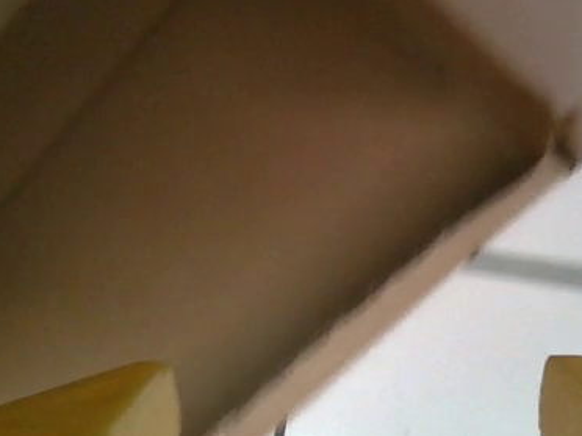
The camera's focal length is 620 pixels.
[request] For this image, determine the depth of the spot at 218,96.
A. 23.9 centimetres
B. 15.1 centimetres
C. 6.0 centimetres
D. 9.6 centimetres
[reply] A. 23.9 centimetres
[request] I'd like the distance from the camera to the spot at 507,288.
A. 18.6 centimetres
B. 4.4 centimetres
C. 9.0 centimetres
[reply] A. 18.6 centimetres
[request] Identify the one closer to the camera: the spot at 298,350 or the spot at 79,141.
A. the spot at 79,141
B. the spot at 298,350
[reply] B. the spot at 298,350
[request] Compare the depth of the spot at 68,360 and the spot at 321,410; which is closer to the camera?
A. the spot at 68,360
B. the spot at 321,410
[reply] B. the spot at 321,410
[request] Please tell me the depth of the spot at 127,343 as seen from the camera.
A. 25.3 centimetres
B. 5.4 centimetres
C. 11.7 centimetres
[reply] A. 25.3 centimetres
[request] Distance, the spot at 79,141 to the spot at 298,350?
A. 3.6 centimetres
B. 13.4 centimetres
C. 6.9 centimetres
[reply] B. 13.4 centimetres
